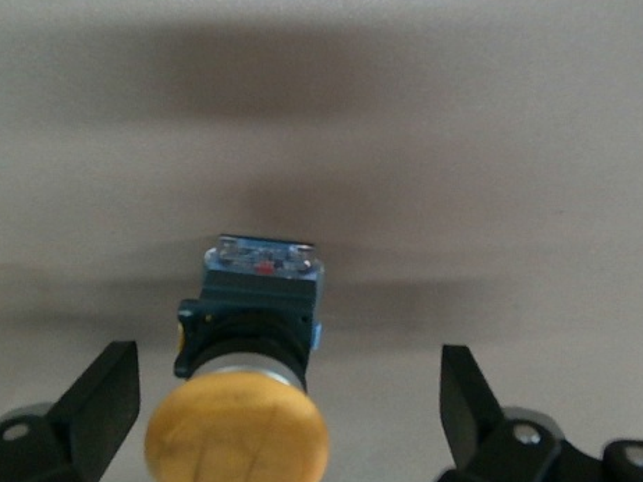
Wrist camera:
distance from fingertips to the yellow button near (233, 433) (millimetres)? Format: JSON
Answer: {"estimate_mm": 54}
